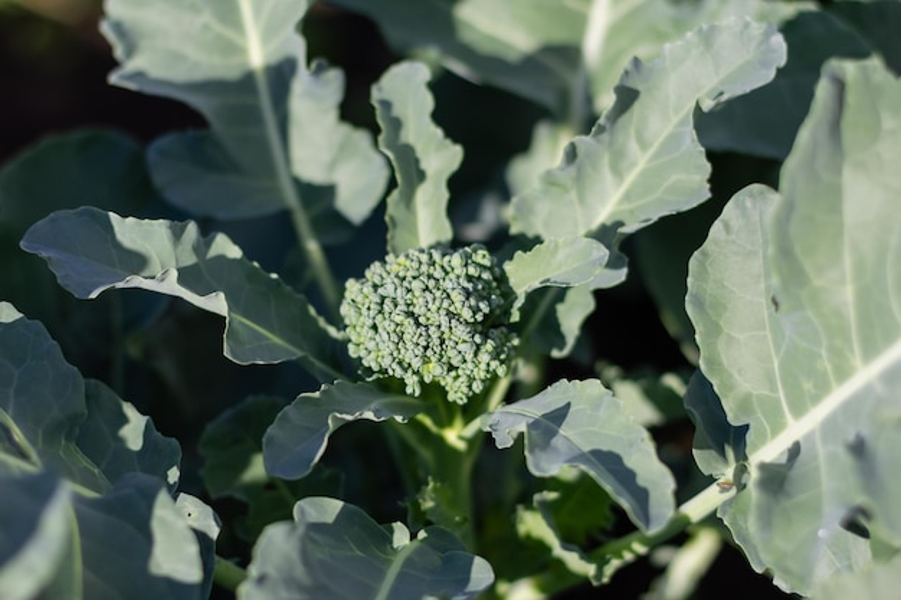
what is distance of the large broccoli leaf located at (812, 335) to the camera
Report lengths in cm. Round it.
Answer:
~61 centimetres
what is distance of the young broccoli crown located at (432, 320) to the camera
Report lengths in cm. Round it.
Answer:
~64 centimetres
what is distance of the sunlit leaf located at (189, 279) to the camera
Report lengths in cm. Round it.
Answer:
~63 centimetres
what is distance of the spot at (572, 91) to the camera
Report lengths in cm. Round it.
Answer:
~85 centimetres
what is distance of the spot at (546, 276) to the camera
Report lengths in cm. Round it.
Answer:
~63 centimetres
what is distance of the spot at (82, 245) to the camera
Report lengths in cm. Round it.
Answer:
~63 centimetres
